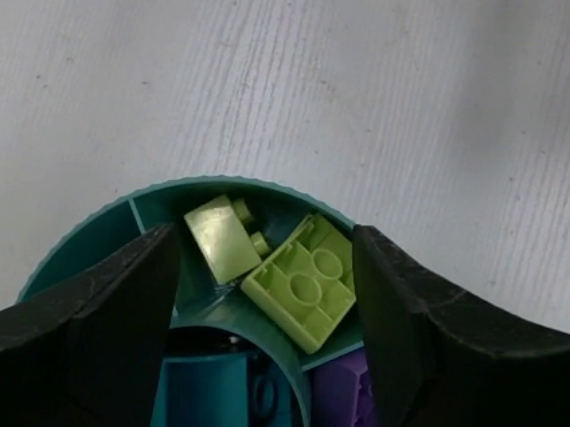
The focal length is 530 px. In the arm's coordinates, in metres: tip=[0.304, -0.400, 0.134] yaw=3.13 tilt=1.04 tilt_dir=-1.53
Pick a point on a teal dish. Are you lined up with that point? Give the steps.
Teal dish: pixel (200, 184)
Spot straight below the gripper: (279, 242)
Error right in the image ≈ -0.024 m
Error up in the image ≈ 0.019 m
Image right, in the arm's axes = (cos(yaw), sin(yaw)) = (cos(3.13), sin(3.13)) = (-1.000, 0.012)
Image up, in the arm's axes = (-sin(yaw), cos(yaw)) = (-0.012, -1.000)
Move = error right × image right + error up × image up = -0.024 × (-1.000, 0.012) + 0.019 × (-0.012, -1.000) = (0.024, -0.019) m
Goal = tip + move = (0.304, -0.400) + (0.024, -0.019) = (0.328, -0.419) m
Length of the move = √(0.024² + (-0.019)²) = 0.031 m
Lined up (within 0.02 m)? 0.031 ≥ 0.02, so no
